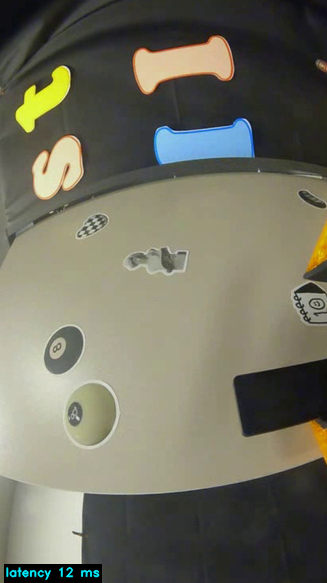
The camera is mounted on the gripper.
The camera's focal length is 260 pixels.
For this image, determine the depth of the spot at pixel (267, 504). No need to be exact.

63 cm

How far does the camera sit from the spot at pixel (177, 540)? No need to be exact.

61 cm

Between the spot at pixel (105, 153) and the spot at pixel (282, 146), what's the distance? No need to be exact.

53 cm

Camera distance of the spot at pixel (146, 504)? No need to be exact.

78 cm

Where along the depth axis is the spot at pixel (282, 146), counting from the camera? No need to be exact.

55 cm

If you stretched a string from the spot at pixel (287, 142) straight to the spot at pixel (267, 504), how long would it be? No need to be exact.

117 cm

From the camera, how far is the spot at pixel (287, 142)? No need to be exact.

55 cm

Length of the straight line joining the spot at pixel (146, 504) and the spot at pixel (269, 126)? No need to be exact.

135 cm

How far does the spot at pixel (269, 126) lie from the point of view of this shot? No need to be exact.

54 cm

